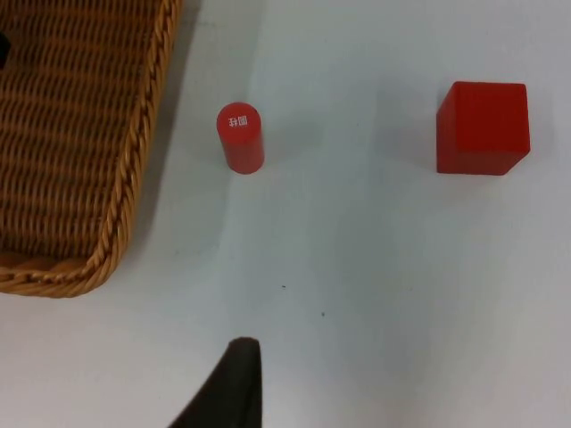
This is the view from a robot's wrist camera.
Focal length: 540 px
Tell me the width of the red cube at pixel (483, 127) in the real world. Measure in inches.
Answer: 2.6in, roughly.
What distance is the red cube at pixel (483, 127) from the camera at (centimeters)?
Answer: Estimated at 36.4cm.
